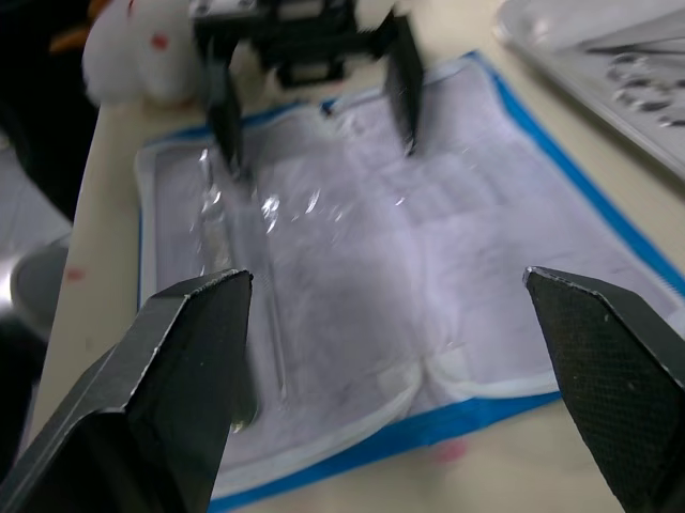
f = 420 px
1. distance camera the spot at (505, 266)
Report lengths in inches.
6.2 inches
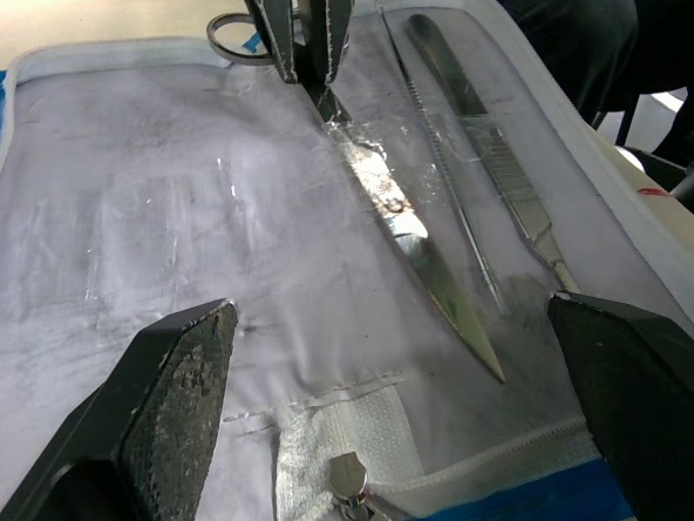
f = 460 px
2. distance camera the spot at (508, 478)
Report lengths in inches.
3.5 inches
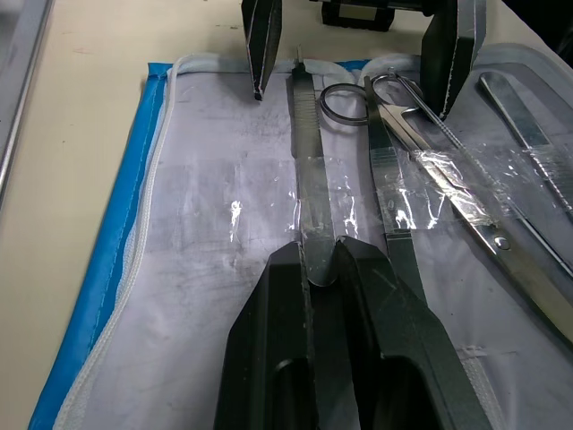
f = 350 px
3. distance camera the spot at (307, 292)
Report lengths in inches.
2.8 inches
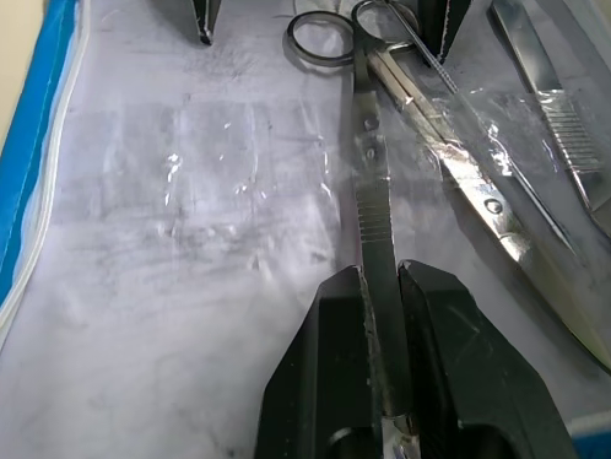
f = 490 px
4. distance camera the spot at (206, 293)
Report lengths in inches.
4.5 inches
